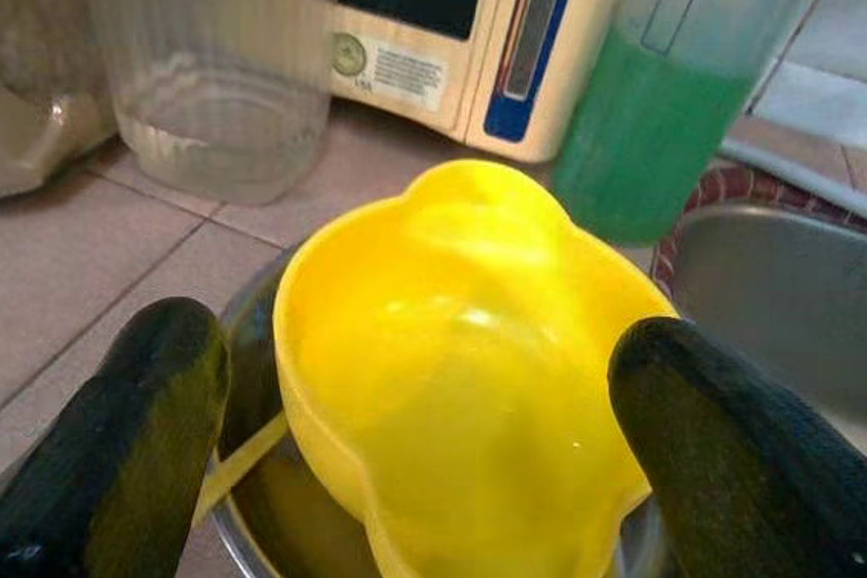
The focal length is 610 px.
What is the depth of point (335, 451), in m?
0.129
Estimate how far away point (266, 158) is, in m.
0.261
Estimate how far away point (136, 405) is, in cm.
7.1
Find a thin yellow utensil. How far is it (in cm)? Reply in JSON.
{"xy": [216, 487], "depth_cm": 14.4}
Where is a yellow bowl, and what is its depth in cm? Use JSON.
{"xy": [450, 318], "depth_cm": 20.7}
